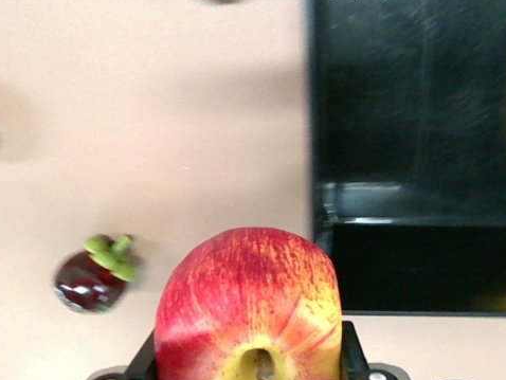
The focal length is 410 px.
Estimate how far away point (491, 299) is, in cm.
26.2
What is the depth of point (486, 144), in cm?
31.3
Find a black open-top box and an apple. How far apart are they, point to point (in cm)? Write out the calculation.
Black open-top box: at (430, 17), depth ≈ 27.6 cm
Apple: at (249, 328), depth ≈ 12.0 cm
Offset in the image plane ≈ 19.1 cm
Depth offset = 27.6 - 12.0 = 15.6 cm
Straight-line distance = sqrt(offset in the image plane^2 + depth offset^2) = sqrt(19.1^2 + 15.6^2) = 24.7 cm
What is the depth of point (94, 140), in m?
0.335
